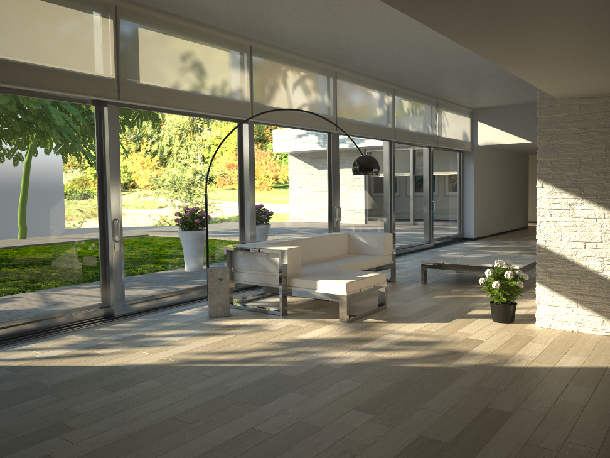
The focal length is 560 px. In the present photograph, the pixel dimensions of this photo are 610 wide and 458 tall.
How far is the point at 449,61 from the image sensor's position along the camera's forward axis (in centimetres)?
798

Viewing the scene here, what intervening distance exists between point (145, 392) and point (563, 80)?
3.46 metres

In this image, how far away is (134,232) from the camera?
5623mm

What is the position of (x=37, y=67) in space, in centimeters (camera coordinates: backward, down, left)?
(-461, -134, 222)

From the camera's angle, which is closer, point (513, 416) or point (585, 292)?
point (513, 416)

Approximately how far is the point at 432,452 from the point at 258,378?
1383mm

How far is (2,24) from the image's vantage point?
14.4 ft

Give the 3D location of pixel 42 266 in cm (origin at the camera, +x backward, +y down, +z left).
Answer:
(-496, 33, 233)

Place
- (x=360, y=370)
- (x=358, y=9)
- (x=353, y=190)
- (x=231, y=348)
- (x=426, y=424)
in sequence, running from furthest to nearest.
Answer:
(x=353, y=190)
(x=358, y=9)
(x=231, y=348)
(x=360, y=370)
(x=426, y=424)

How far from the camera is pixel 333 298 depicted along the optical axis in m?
5.17

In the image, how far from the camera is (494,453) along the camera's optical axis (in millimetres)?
2563

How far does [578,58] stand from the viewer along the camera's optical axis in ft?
10.5

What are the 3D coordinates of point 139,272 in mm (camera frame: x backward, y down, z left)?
(-5688, 447, 1683)

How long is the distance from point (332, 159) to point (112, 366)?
5.04 metres

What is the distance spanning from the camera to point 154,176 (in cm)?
580

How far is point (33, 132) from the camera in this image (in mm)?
4856

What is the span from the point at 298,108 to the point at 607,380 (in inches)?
203

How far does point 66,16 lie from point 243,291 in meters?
3.53

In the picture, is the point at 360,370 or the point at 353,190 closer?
the point at 360,370

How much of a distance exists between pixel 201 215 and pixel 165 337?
196 cm

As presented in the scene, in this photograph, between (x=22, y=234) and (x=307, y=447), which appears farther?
(x=22, y=234)

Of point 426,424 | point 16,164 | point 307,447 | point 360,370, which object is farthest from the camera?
point 16,164

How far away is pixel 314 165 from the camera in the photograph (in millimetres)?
7939
